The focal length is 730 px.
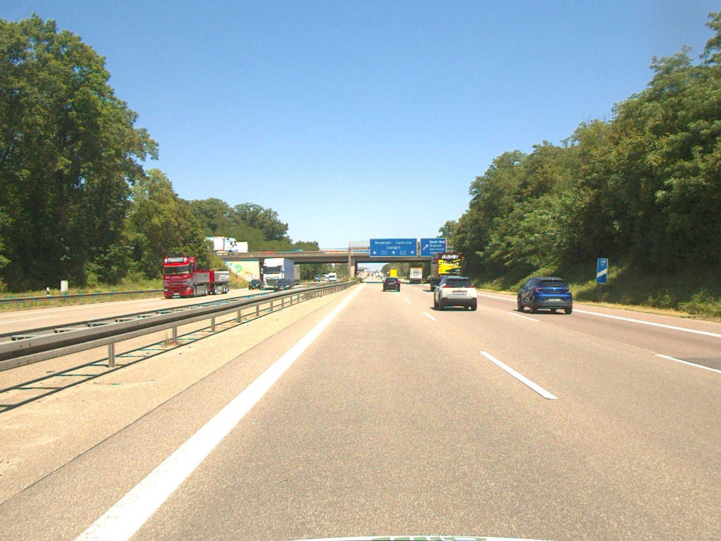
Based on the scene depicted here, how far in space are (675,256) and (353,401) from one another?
125 ft

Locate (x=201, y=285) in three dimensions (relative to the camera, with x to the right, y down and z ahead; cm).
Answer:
(-1487, 130, 6878)

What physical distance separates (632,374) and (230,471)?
8.18 m

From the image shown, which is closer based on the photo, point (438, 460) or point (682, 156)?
point (438, 460)

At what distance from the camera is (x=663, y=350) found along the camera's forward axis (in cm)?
1605

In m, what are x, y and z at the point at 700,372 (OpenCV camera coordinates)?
(5.82, 1.66, 12.22)

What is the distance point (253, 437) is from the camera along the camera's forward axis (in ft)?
23.1

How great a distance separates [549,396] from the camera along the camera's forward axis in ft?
31.0

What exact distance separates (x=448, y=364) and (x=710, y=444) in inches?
254

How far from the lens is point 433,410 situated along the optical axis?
8.45m

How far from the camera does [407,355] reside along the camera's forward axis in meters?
14.4

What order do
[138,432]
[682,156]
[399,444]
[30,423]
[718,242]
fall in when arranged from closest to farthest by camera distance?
1. [399,444]
2. [138,432]
3. [30,423]
4. [718,242]
5. [682,156]

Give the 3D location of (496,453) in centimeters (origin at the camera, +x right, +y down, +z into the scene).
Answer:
(120, 154, 640)

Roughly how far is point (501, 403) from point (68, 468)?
16.5 feet

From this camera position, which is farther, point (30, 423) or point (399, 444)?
point (30, 423)

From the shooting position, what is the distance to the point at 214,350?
51.2 ft

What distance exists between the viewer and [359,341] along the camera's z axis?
17601 mm

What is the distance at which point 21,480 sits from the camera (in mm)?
5632

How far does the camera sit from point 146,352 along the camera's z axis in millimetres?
15346

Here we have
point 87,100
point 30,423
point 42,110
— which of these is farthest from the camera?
point 87,100

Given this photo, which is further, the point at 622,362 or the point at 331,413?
the point at 622,362

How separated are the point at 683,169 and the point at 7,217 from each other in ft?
208

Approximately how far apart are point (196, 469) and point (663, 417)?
520 centimetres
